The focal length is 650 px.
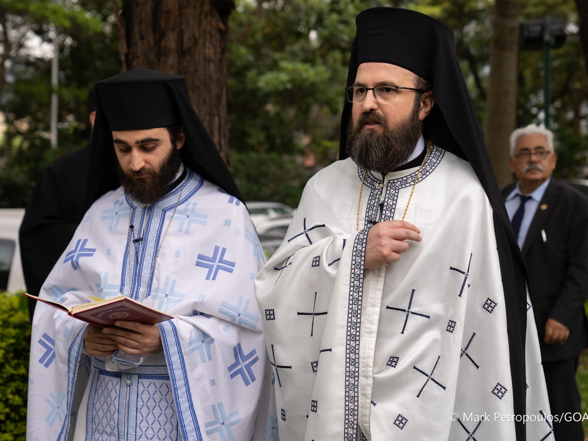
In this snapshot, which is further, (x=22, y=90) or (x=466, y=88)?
(x=22, y=90)

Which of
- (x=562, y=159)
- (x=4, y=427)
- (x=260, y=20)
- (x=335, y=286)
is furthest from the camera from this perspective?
(x=562, y=159)

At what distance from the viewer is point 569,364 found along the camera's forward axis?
4250 mm

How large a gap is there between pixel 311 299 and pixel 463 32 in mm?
22951

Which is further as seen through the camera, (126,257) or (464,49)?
(464,49)

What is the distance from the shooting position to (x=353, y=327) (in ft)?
7.85

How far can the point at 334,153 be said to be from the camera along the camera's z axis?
72.0ft

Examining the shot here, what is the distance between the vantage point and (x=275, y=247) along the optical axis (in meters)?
6.70

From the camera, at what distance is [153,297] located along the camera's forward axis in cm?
285

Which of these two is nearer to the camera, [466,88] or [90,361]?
[466,88]

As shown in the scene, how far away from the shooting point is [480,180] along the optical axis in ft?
8.17

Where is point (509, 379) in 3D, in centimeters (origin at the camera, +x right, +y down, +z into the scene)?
(79, 58, 237)

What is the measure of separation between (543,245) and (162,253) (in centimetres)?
260

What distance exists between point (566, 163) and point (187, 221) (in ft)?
86.6

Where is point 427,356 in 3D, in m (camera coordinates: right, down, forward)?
(0.48, 0.48, 2.31)

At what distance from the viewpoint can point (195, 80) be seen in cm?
436

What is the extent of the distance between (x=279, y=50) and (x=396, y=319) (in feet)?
57.0

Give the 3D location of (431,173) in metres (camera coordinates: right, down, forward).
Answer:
(0.54, -0.18, 2.57)

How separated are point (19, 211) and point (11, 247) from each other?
1028 mm

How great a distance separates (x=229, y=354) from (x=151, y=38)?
2.37 meters

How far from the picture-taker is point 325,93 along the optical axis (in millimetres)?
17725

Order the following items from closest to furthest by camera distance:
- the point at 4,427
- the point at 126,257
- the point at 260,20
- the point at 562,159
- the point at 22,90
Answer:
the point at 126,257, the point at 4,427, the point at 260,20, the point at 22,90, the point at 562,159

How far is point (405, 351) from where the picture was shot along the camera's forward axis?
7.69ft
